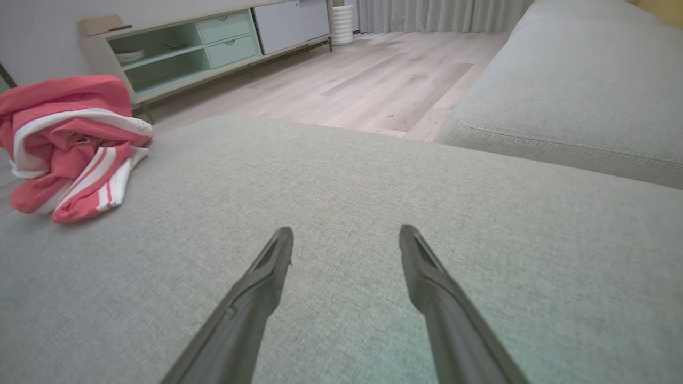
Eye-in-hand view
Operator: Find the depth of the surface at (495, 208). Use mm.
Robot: 195 mm
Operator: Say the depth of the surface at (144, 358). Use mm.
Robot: 144 mm
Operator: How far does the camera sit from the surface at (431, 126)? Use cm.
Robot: 116.2 cm
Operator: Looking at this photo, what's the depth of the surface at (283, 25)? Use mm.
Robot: 2131 mm
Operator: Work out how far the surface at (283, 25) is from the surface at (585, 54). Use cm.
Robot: 224.0 cm
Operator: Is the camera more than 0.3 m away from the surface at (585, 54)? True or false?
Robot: true
